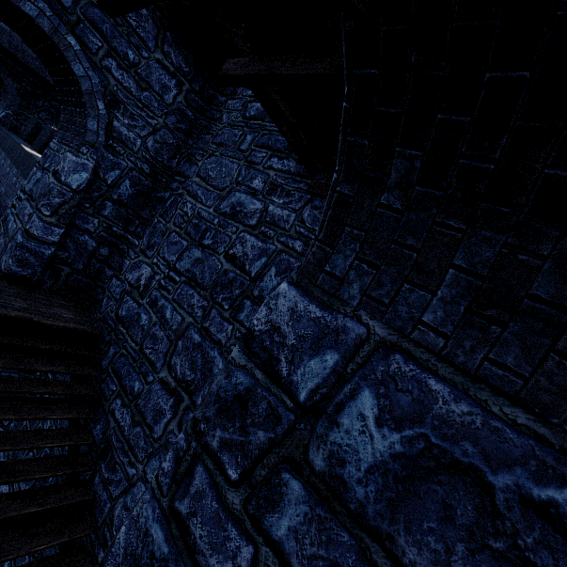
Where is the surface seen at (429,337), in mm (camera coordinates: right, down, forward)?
(753, 277, 1542)

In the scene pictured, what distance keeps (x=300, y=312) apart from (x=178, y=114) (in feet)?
21.7

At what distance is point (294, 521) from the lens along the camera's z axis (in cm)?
158

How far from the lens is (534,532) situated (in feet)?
3.70

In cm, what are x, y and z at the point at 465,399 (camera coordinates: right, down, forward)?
(85, 54, 138)

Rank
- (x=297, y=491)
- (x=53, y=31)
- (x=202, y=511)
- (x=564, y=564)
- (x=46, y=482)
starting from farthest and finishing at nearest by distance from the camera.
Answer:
(x=46, y=482), (x=53, y=31), (x=202, y=511), (x=297, y=491), (x=564, y=564)

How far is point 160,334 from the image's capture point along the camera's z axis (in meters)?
5.20

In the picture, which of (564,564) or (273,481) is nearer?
(564,564)

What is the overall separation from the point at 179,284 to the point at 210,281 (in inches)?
30.0

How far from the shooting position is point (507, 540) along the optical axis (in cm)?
116

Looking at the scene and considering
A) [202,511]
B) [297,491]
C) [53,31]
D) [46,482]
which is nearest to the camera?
[297,491]

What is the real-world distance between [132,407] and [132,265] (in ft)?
9.64

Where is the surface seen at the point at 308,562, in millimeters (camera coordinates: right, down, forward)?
(126, 1384, 1479)

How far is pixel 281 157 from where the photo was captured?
515 cm

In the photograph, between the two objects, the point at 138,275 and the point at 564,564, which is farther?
the point at 138,275

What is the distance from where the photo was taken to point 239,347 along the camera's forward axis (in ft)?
7.18

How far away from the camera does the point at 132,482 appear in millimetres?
4377

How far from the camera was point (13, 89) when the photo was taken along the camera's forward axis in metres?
13.0

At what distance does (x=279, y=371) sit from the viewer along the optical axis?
1.93m

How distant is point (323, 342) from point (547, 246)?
1.17 metres

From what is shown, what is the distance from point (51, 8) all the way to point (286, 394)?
6.90m

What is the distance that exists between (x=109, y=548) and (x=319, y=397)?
6.47ft

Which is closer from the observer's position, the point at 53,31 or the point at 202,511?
the point at 202,511
